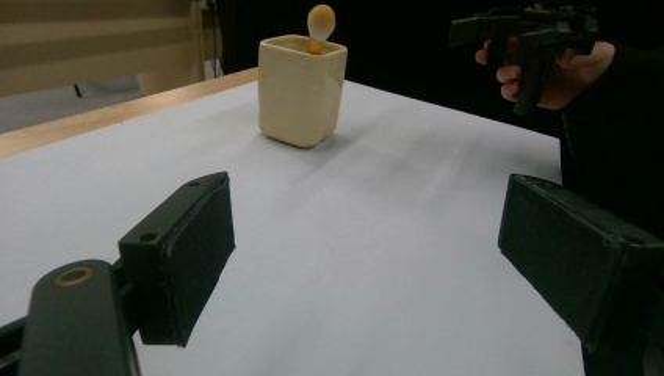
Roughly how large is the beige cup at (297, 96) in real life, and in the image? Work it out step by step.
Actual size ≈ 13.3 cm
Endpoints: (291, 143), (305, 36)
Size in the image = √((305 − 291)² + (143 − 36)²) = 108 px
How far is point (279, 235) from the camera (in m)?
0.282
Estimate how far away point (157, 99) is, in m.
0.517
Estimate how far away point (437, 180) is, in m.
0.387
